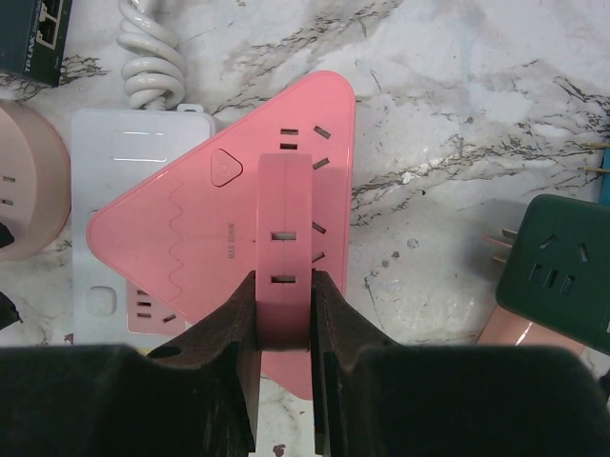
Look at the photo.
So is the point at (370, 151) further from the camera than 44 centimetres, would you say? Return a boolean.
false
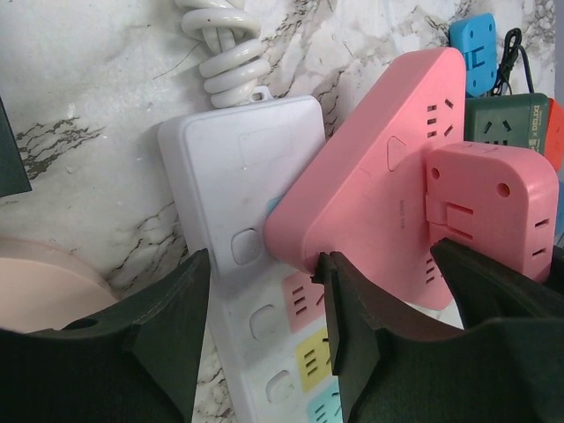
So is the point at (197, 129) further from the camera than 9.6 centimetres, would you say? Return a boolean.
true
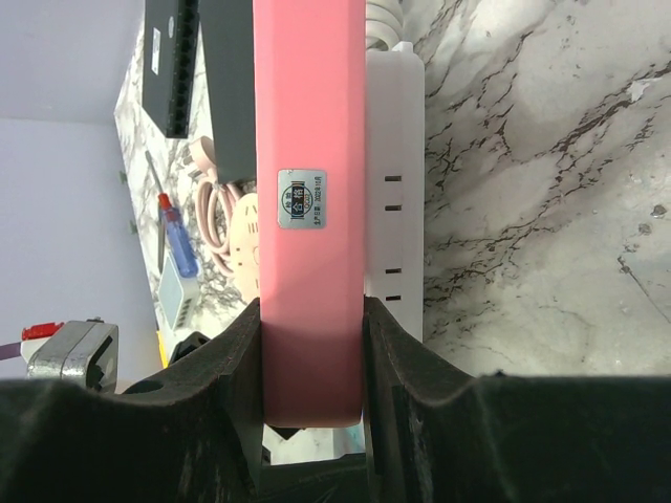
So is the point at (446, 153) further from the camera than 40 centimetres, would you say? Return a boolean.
false
